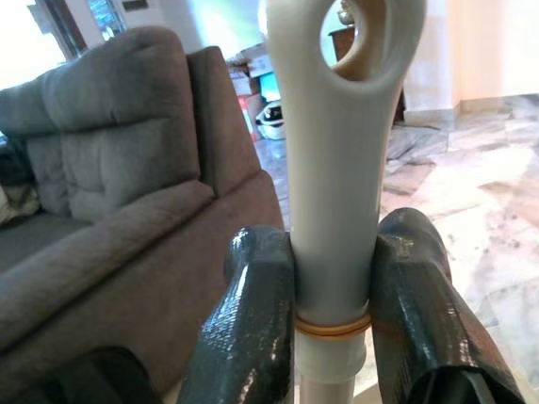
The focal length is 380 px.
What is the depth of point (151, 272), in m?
0.893
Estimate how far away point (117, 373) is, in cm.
81.1
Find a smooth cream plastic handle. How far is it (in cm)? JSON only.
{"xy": [337, 108], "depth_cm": 6.5}
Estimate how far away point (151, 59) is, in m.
0.892
